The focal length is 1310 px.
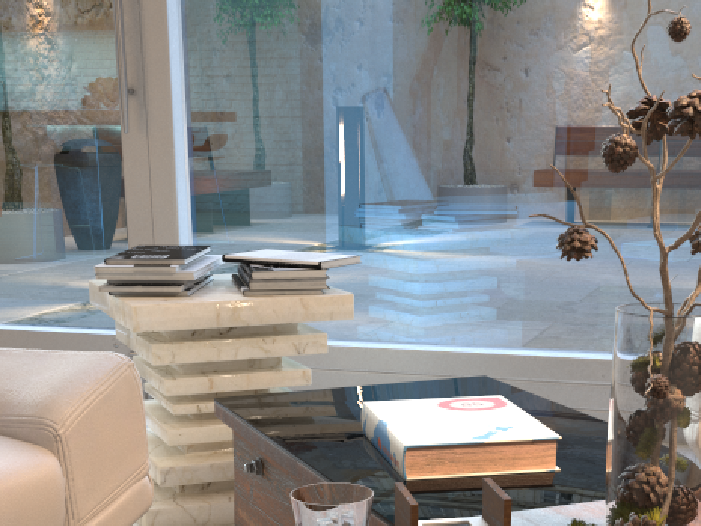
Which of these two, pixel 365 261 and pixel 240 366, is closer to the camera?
pixel 240 366

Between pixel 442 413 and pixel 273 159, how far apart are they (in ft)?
6.39

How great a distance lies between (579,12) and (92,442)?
7.30ft

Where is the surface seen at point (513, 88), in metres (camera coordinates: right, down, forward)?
(0.45, -0.47, 3.77)

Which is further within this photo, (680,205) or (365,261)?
(365,261)

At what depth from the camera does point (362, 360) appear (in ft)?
12.9

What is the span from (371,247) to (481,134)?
455mm

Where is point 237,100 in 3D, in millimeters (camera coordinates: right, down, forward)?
(-326, -458, 4043)

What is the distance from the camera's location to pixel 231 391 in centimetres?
297

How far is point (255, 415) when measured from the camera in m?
2.45

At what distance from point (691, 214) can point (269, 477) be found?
173 centimetres

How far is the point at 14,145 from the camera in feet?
14.1

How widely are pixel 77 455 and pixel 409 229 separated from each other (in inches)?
83.5

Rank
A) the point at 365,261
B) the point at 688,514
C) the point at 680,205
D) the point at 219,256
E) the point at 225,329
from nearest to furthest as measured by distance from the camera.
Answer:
the point at 688,514, the point at 225,329, the point at 219,256, the point at 680,205, the point at 365,261

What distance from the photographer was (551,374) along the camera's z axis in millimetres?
3743

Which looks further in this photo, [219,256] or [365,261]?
[365,261]

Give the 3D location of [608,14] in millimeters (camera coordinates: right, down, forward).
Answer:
(685, -642, 3669)

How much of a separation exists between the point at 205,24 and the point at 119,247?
0.72 meters

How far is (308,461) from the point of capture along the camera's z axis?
2.10 m

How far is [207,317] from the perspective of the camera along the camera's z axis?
2.85 metres

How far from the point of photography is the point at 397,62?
3872mm

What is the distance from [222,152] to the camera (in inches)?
160

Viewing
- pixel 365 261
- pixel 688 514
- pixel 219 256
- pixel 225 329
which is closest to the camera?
pixel 688 514
